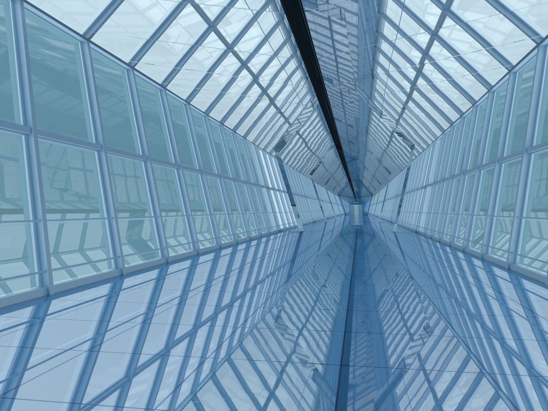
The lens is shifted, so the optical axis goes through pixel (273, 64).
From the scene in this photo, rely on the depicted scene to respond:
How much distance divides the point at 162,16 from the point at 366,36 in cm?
325

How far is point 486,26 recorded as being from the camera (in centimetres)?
796

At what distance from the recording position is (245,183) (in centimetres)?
1992

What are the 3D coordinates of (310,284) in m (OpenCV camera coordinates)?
(0.55, 3.32, 6.82)

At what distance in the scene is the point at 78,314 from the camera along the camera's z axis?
4907 millimetres

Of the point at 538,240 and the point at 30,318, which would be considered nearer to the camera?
the point at 30,318

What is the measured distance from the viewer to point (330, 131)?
50.8 feet

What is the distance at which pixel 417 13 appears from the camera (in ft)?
22.2

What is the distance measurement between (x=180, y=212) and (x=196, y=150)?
16539 mm

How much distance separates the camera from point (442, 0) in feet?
21.3

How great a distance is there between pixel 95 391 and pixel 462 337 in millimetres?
3035

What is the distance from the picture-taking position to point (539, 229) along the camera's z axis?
22599 millimetres

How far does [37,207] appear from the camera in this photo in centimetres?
645

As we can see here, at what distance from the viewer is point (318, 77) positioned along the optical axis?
9.39 metres

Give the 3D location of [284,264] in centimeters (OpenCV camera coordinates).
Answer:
(23, 413, 935)

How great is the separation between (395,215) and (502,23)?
112ft

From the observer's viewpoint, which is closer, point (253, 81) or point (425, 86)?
point (253, 81)

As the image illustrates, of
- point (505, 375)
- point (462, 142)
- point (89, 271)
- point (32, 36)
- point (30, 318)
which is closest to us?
point (505, 375)

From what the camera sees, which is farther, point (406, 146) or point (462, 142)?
point (462, 142)

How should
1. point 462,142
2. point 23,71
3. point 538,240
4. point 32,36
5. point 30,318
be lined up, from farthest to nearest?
point 32,36
point 462,142
point 538,240
point 23,71
point 30,318

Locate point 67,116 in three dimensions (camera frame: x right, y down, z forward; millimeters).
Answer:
(-18634, 4753, 40926)

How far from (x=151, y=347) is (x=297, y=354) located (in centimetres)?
120

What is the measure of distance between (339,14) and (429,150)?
19.1 metres
